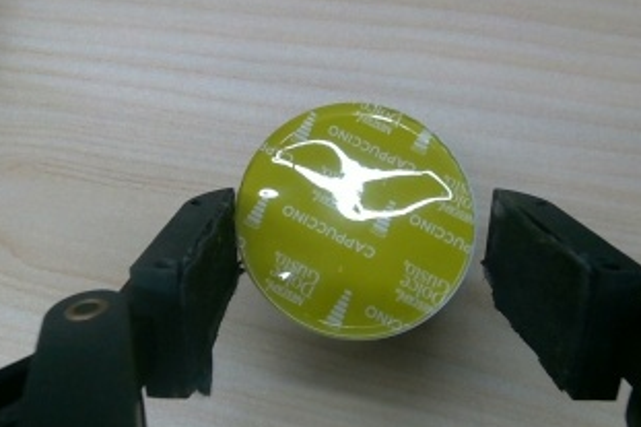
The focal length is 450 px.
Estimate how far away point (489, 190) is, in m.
0.133
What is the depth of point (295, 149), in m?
0.086
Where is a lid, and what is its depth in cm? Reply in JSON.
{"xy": [355, 209], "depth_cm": 8.3}
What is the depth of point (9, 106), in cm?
15.0
